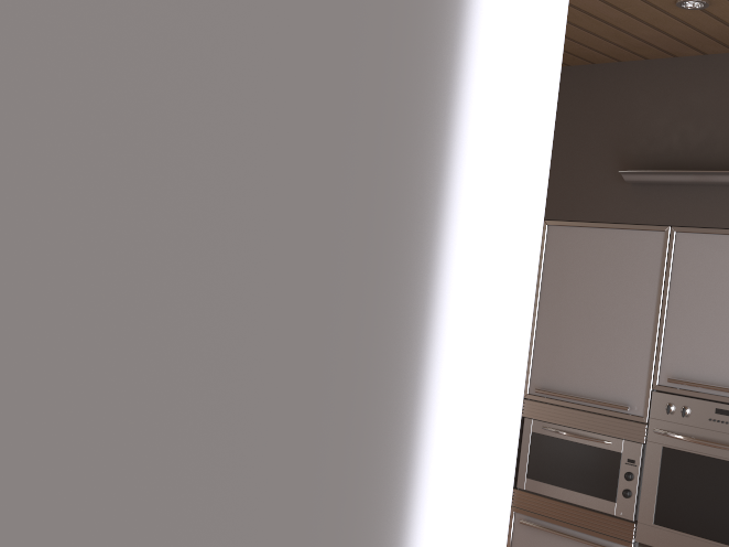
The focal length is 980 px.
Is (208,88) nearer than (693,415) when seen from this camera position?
Yes

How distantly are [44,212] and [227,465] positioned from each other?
0.63 ft

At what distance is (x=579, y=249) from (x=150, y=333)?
359 centimetres

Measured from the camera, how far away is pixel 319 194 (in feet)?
2.08

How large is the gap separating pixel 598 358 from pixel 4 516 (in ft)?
11.7

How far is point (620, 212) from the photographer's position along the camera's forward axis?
152 inches

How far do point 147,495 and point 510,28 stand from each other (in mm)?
440

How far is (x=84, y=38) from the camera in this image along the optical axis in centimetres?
52

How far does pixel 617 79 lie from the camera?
3.93 meters

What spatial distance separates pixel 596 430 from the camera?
12.7 ft

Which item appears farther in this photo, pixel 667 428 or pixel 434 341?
pixel 667 428

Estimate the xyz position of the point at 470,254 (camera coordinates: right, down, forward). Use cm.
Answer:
(8, -1, 74)

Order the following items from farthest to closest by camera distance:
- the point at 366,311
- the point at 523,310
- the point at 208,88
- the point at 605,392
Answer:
the point at 605,392, the point at 523,310, the point at 366,311, the point at 208,88

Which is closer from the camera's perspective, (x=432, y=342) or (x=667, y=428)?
(x=432, y=342)

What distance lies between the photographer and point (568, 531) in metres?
3.93

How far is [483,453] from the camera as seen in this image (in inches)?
32.3

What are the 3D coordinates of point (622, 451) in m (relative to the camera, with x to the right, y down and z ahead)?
(1.01, 0.70, 3.77)

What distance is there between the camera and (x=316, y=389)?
645 millimetres

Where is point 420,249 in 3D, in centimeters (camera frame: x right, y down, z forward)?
(4, -2, 70)

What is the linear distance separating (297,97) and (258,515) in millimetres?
264

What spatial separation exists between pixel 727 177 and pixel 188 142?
10.6 ft

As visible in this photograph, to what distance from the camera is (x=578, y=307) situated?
157 inches

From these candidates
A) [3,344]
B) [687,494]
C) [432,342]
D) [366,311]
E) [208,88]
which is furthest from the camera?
[687,494]
